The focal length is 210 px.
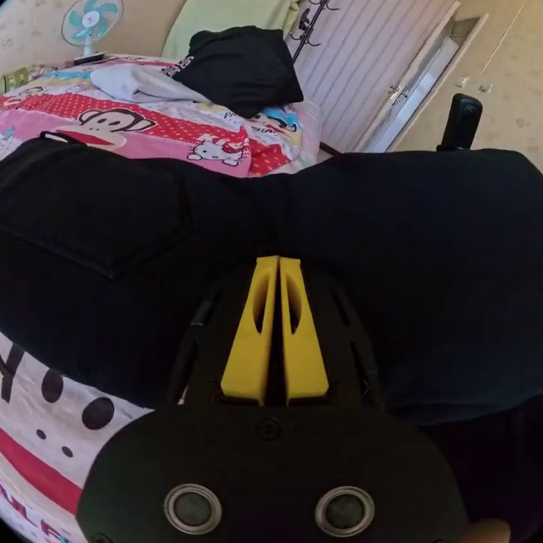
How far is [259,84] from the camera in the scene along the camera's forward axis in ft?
1.519

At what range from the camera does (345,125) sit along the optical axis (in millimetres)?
2025

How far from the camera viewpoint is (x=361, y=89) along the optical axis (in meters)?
1.630

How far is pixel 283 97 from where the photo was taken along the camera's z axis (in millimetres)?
563

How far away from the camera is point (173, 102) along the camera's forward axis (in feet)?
1.233
